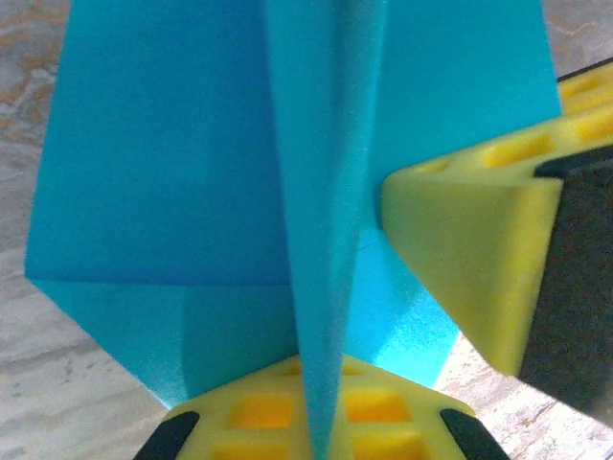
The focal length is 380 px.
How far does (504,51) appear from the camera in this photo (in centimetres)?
6.6

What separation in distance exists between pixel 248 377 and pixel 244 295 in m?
0.018

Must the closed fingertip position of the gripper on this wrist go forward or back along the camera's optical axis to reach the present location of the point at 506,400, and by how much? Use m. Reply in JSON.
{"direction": "forward", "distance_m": 0.051}

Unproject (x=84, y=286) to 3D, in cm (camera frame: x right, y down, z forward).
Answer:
(-3.9, 1.0, 6.4)

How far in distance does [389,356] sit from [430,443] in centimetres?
4.1

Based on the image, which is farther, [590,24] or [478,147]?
[590,24]

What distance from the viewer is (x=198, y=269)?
0.227 ft

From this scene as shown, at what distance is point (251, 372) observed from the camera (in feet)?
0.260

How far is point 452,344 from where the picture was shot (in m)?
0.106

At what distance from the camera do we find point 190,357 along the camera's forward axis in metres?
0.075

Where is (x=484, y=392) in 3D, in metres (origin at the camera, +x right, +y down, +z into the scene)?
(0.063, 0.059, 0.135)

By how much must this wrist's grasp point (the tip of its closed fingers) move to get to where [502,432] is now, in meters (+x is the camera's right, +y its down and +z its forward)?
(0.076, 0.047, 0.058)

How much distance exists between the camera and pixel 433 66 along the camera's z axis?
69 millimetres

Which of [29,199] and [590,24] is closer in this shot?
[29,199]

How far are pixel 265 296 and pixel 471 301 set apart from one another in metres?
0.038

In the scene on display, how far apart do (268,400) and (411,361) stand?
0.046m

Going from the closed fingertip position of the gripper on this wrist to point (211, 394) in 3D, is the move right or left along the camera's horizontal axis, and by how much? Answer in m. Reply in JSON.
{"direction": "left", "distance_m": 0.020}

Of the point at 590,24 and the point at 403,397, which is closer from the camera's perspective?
the point at 403,397

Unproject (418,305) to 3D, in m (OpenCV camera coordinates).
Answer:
(0.026, 0.018, 0.093)

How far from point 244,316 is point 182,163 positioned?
3.2 centimetres

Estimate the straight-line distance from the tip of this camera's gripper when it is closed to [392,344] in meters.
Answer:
0.020

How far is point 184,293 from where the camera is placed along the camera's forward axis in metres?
0.070

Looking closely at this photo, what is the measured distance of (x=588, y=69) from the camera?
0.082 meters

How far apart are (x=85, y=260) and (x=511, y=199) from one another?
6.7 cm

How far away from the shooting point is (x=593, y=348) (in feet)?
0.168
